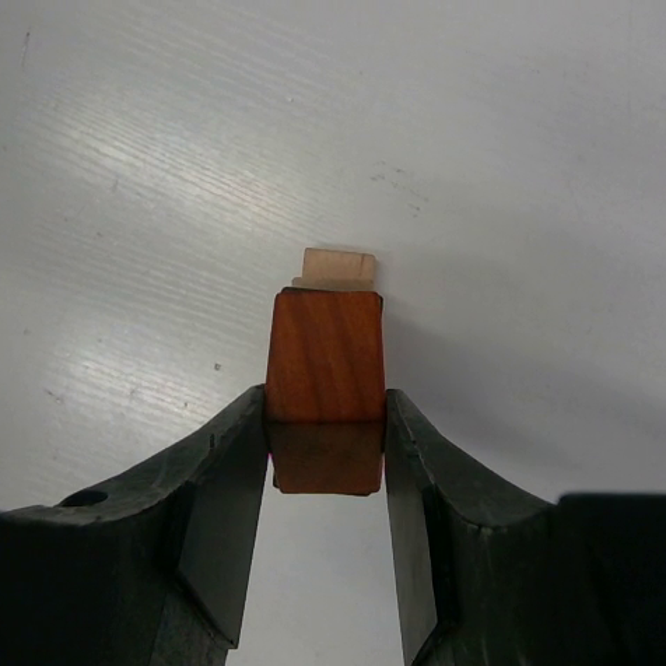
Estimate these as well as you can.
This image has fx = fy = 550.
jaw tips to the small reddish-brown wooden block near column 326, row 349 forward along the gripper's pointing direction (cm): 0.6
